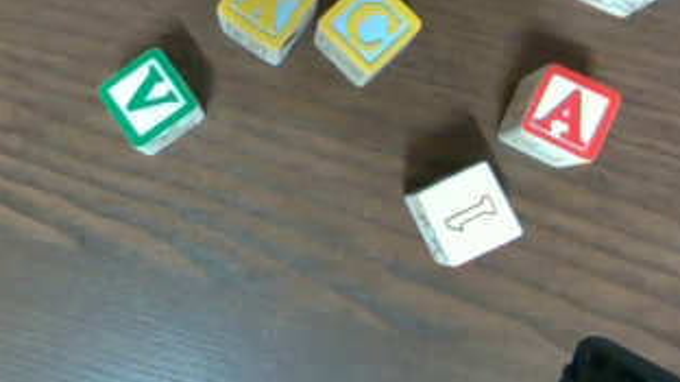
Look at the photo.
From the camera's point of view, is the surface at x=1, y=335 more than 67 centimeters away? no
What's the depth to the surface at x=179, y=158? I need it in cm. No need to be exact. 30 centimeters
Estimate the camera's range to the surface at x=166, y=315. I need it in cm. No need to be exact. 29 centimeters
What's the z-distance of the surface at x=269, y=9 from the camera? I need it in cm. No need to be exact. 27 centimeters
